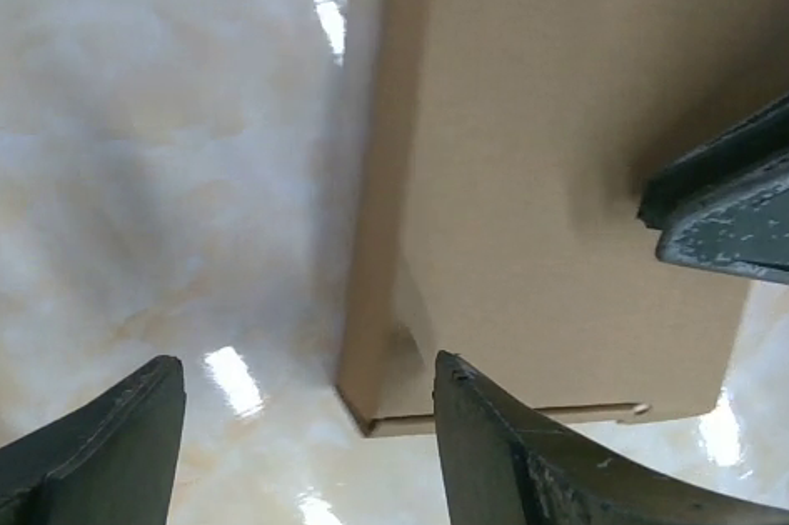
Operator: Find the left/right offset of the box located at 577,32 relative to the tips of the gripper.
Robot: From here, 5.8 cm right.
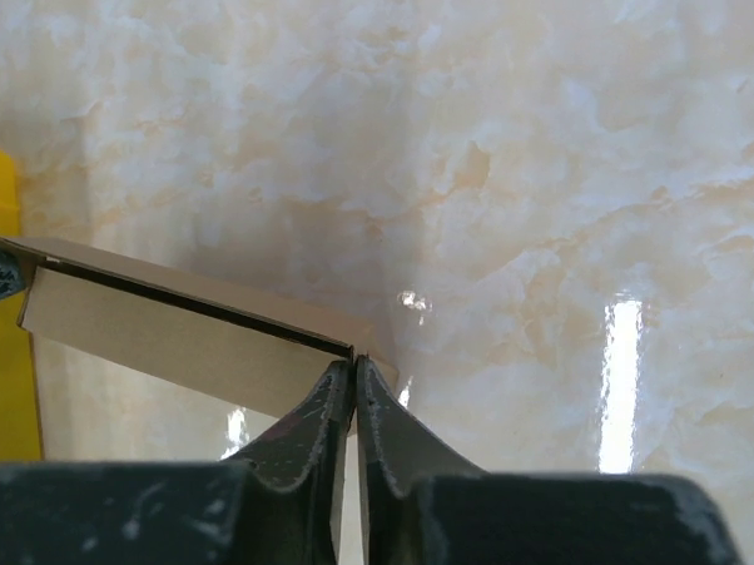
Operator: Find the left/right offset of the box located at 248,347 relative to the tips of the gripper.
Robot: From here, 3.5 cm left.
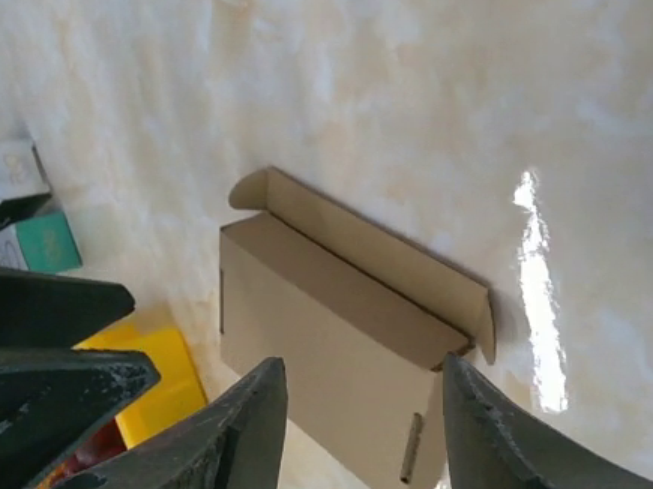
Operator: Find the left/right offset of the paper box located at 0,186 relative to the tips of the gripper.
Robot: From here, 29.7 cm left.
